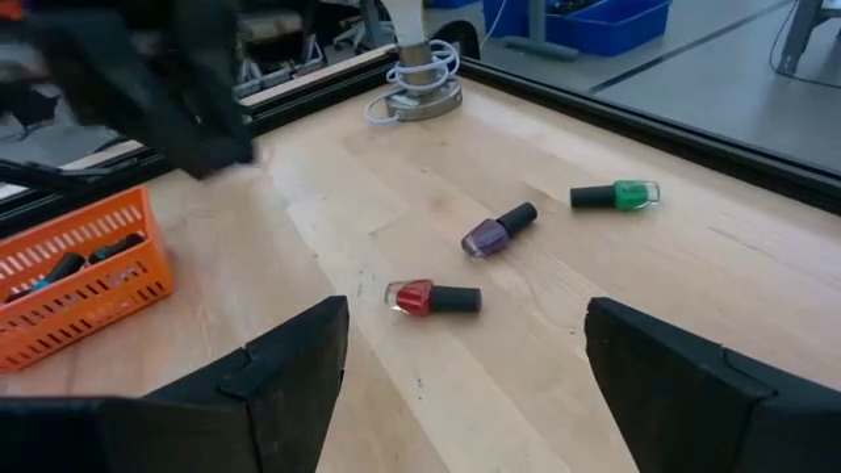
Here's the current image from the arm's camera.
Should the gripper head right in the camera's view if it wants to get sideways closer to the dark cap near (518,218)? yes
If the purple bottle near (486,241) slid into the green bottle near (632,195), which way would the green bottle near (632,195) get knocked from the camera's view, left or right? right
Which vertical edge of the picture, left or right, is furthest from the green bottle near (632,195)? left
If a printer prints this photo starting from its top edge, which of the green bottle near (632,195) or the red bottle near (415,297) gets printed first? the green bottle
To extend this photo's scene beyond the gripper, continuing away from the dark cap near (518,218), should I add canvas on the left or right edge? left
